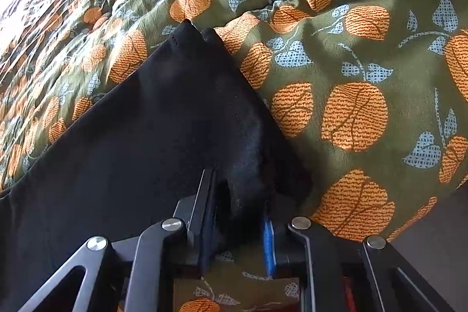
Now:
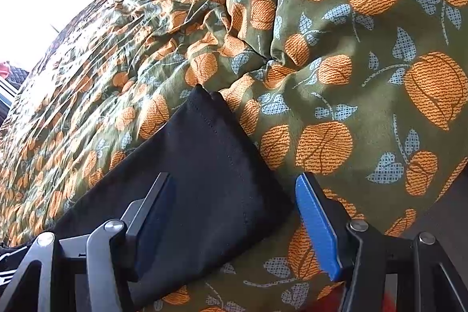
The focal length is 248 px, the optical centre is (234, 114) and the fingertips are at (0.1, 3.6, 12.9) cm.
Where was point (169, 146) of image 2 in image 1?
[146, 94]
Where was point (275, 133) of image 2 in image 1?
[293, 92]
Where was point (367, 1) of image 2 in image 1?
out of view
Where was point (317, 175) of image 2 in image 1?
[348, 151]
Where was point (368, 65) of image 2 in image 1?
[406, 25]
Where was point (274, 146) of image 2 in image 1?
[292, 110]
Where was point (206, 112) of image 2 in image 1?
[194, 53]
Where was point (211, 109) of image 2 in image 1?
[202, 50]
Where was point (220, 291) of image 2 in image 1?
[212, 283]
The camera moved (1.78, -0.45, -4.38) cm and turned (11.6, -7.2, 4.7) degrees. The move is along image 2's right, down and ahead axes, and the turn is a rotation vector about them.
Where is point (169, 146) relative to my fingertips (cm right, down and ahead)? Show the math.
Same point in image 1: (146, 94)
Lens distortion: too large to triangulate
Depth ≈ 20.9 cm
Right of the camera ≈ -5.6 cm
Down from the camera ≈ 2.8 cm
Offset = (right, down, depth) - fingertips = (-5.6, 2.8, 20.9) - (0.1, 3.6, 12.9) = (-5.7, -0.8, 8.0) cm
Between the fingers? no
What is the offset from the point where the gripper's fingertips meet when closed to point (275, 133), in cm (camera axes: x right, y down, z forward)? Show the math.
Same point in image 1: (293, 92)
Lens distortion: small
Without the rotation = (293, 92) rotated by (-11.6, 7.2, -4.7) degrees = (327, 136)
Disparity in x = 327 - 275 = 52 px
Pixels from centre = 327 - 234 = 93 px
Depth = (focal length × move right - pixels from centre × move ahead) / disparity = (248 × 1.78 - 93 × (-4.38)) / 52 = (441.44 - (-407.34)) / 52 = 848.78 / 52 = 16.3 cm
Right of the camera = (x - centre x) × depth / focal length = (275 - 234) × 16.3 / 248 = 2.7 cm
Down from the camera = (y - centre y) × depth / focal length = (133 - 114) × 16.3 / 248 = 1.2 cm
Offset = (right, down, depth) - fingertips = (2.7, 1.2, 16.3) - (0.1, 3.6, 12.9) = (2.6, -2.4, 3.4) cm
Between the fingers? no
